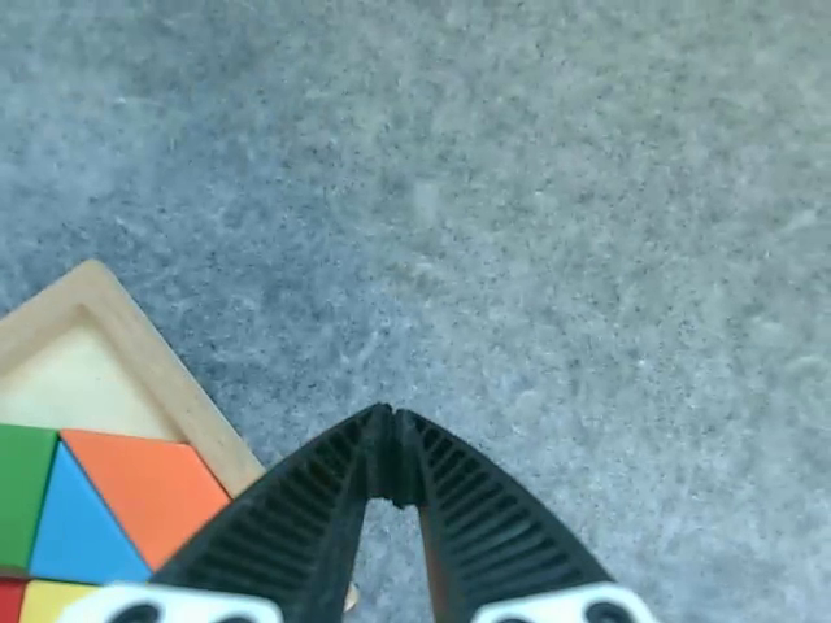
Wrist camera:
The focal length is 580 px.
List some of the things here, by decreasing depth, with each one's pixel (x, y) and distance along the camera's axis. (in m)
- wooden puzzle tray: [113, 457]; 0.156 m
- orange puzzle block: [160, 493]; 0.155 m
- green puzzle block: [26, 453]; 0.154 m
- blue triangle block: [78, 539]; 0.151 m
- yellow puzzle block: [43, 601]; 0.147 m

